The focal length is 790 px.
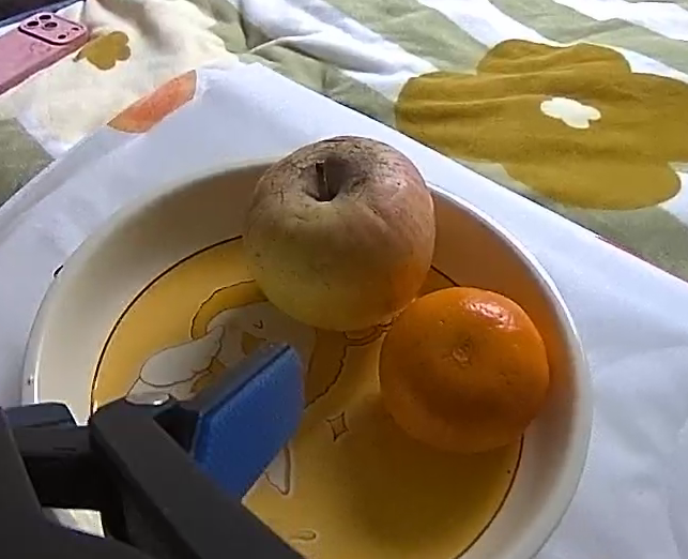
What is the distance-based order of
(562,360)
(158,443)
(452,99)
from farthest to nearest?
(452,99) → (562,360) → (158,443)

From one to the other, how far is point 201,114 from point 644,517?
0.922ft

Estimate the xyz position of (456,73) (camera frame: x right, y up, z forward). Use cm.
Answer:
(10.4, 19.4, 73.2)

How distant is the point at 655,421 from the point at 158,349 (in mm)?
197

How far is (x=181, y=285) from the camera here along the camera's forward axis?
32.5 centimetres

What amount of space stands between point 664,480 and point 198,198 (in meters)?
0.216

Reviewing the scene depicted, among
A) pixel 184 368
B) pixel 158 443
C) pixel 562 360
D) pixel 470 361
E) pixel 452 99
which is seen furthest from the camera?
pixel 452 99

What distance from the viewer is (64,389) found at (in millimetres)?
277

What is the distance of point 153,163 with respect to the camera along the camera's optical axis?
37.5 centimetres

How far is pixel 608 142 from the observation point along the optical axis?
65.3cm

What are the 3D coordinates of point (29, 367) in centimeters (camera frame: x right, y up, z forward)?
(-11.2, -3.3, 26.6)

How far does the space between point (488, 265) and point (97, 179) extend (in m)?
0.186

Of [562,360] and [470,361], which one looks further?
[562,360]

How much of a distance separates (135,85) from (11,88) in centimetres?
12.0

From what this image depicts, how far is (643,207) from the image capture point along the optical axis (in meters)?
0.593

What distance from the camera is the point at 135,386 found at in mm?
297

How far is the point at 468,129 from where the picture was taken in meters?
0.671

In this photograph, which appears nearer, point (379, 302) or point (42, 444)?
point (42, 444)

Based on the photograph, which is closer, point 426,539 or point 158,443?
point 158,443

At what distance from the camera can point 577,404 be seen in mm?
264

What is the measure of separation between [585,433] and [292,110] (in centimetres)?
23.6

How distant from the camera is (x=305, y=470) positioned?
0.280 meters

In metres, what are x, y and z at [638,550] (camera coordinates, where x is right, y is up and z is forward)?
(0.102, -0.102, 0.266)
